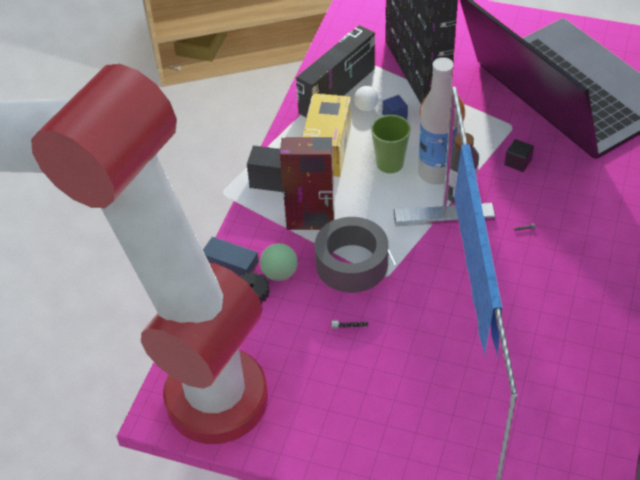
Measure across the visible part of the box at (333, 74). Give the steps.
Physical size: about 18.6 cm
Edges: (298, 104), (375, 40)
Apparent size = sqrt((375 - 298)^2 + (104 - 40)^2) = 100 px
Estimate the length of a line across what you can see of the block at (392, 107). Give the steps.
Physical size: about 4.3 cm
Edges: (382, 107), (407, 107)
Apparent size = 407 - 382 = 25 px
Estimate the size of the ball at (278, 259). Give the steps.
Physical size: about 5.4 cm
Edges: (278, 244), (278, 280)
Apparent size = 280 - 244 = 36 px
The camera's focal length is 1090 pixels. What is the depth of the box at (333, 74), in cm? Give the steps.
Depth = focal length * physical size / apparent size = 1090 * 18.6 / 100 = 202.7 cm
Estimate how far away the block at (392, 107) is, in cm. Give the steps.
Depth = focal length * physical size / apparent size = 1090 * 4.3 / 25 = 187.5 cm
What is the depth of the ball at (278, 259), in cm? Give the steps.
Depth = focal length * physical size / apparent size = 1090 * 5.4 / 36 = 163.5 cm
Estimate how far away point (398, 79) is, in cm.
196.4
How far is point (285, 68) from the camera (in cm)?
293.3
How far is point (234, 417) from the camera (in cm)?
147.8
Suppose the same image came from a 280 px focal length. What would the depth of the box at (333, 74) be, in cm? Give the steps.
Depth = focal length * physical size / apparent size = 280 * 18.6 / 100 = 52.1 cm
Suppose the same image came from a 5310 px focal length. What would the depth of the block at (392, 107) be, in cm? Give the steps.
Depth = focal length * physical size / apparent size = 5310 * 4.3 / 25 = 913.3 cm
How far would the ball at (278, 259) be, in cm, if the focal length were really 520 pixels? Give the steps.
Depth = focal length * physical size / apparent size = 520 * 5.4 / 36 = 78.0 cm
